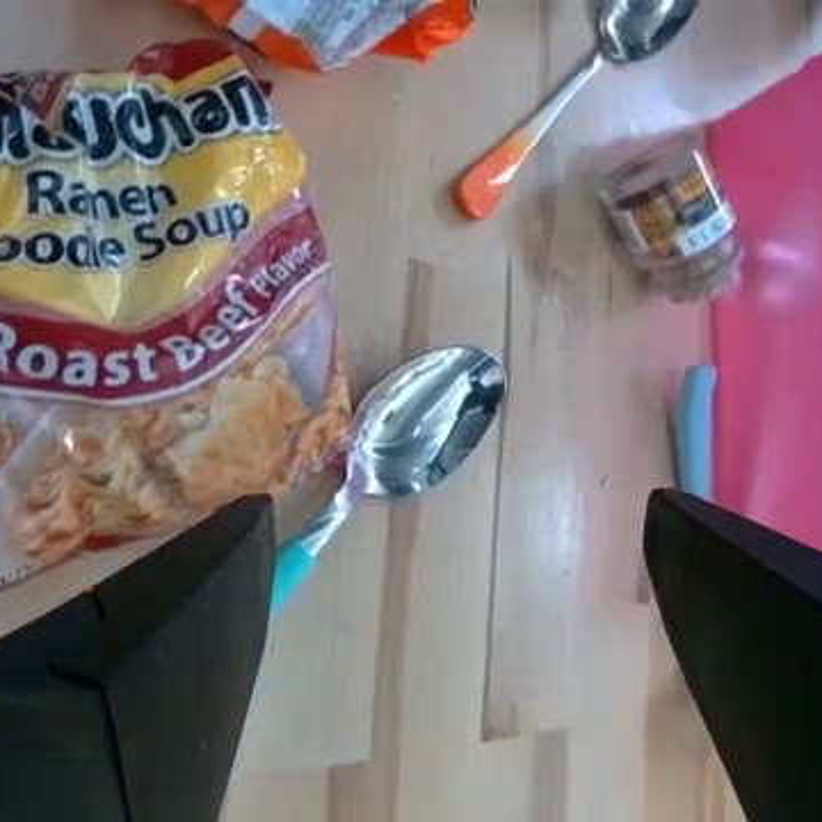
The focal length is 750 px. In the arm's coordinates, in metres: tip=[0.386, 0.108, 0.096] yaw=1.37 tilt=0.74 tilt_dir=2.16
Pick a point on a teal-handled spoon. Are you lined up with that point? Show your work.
Teal-handled spoon: pixel (425, 425)
Where the gripper would land if lowered straight down: (227, 524)
Error right in the image: about 0.054 m
Error up in the image: about 0.029 m
Image right, in the arm's axes = (cos(yaw), sin(yaw)) = (cos(1.37), sin(1.37)) = (0.199, 0.980)
Image up, in the arm's axes = (-sin(yaw), cos(yaw)) = (-0.980, 0.199)
Move = error right * image right + error up * image up = 0.054 * (0.199, 0.980) + 0.029 * (-0.980, 0.199) = (-0.018, 0.059) m
Goal = tip + move = (0.386, 0.108) + (-0.018, 0.059) = (0.368, 0.167) m
Distance to move = sqrt((-0.018)^2 + 0.059^2) = 0.062 m
Lined up (within 0.02 m)? 0.062 >= 0.02, so no
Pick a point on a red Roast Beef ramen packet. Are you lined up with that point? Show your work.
Red Roast Beef ramen packet: pixel (46, 341)
Where the gripper would land if lowered straight down: (227, 524)
Error right in the image: about -0.053 m
Error up in the image: about 0.034 m
Image right, in the arm's axes = (cos(yaw), sin(yaw)) = (cos(1.37), sin(1.37)) = (0.199, 0.980)
Image up, in the arm's axes = (-sin(yaw), cos(yaw)) = (-0.980, 0.199)
Move = error right * image right + error up * image up = -0.053 * (0.199, 0.980) + 0.034 * (-0.980, 0.199) = (-0.044, -0.045) m
Goal = tip + move = (0.386, 0.108) + (-0.044, -0.045) = (0.342, 0.063) m
Distance to move = sqrt((-0.044)^2 + (-0.045)^2) = 0.063 m
Lined up (within 0.02 m)? 0.063 >= 0.02, so no
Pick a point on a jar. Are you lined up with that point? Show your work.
Jar: pixel (667, 211)
Where the gripper would land if lowered straight down: (227, 524)
Error right in the image: about 0.155 m
Error up in the image: about 0.115 m
Image right, in the arm's axes = (cos(yaw), sin(yaw)) = (cos(1.37), sin(1.37)) = (0.199, 0.980)
Image up, in the arm's axes = (-sin(yaw), cos(yaw)) = (-0.980, 0.199)
Move = error right * image right + error up * image up = 0.155 * (0.199, 0.980) + 0.115 * (-0.980, 0.199) = (-0.082, 0.175) m
Goal = tip + move = (0.386, 0.108) + (-0.082, 0.175) = (0.304, 0.283) m
Distance to move = sqrt((-0.082)^2 + 0.175^2) = 0.193 m
Lined up (within 0.02 m)? 0.193 >= 0.02, so no
